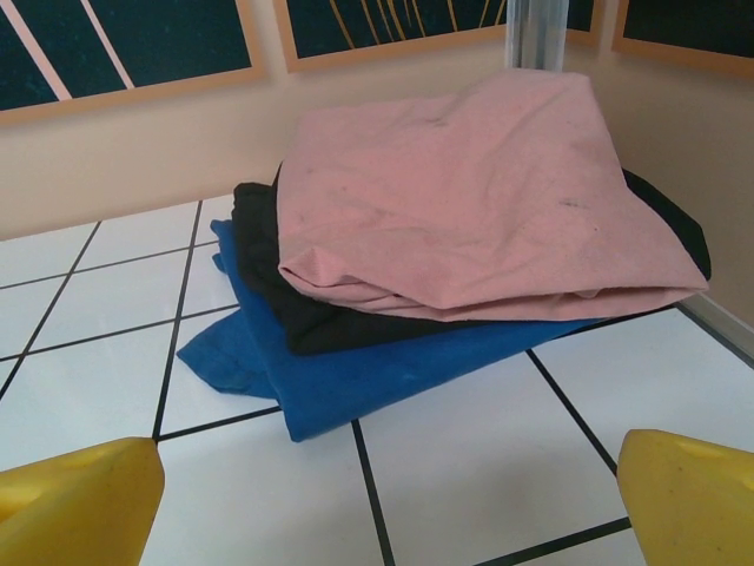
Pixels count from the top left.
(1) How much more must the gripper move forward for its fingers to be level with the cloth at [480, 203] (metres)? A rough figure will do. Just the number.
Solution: 0.18
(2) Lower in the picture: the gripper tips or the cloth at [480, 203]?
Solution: the gripper tips
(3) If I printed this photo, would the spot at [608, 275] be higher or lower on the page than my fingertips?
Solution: higher
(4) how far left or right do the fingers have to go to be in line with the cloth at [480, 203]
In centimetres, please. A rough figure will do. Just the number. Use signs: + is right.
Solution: 5
